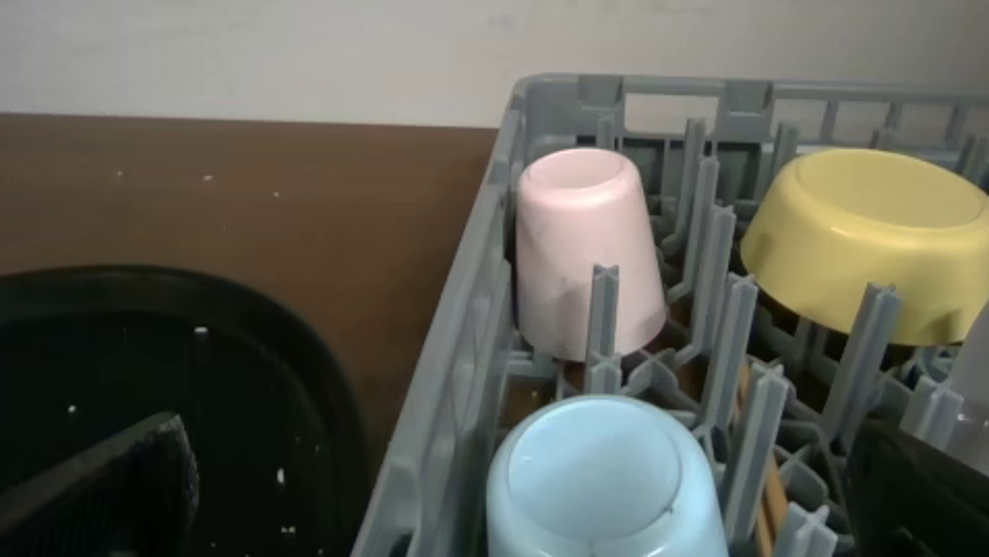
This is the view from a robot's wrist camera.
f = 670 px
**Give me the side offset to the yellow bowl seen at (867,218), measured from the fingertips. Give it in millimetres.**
Should be 156 mm right.

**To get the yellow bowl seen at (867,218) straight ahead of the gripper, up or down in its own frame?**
Go down.

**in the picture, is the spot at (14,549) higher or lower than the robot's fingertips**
In the picture, the spot at (14,549) appears lower than the robot's fingertips.

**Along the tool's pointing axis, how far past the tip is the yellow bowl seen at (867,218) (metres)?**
Approx. 0.193 m.

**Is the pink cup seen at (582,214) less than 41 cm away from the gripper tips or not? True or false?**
true

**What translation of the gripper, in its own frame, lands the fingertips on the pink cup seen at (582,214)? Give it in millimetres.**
Shift 31 mm right, 56 mm down and 197 mm forward.

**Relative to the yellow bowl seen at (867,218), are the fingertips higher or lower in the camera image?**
The fingertips are lower in the camera image.

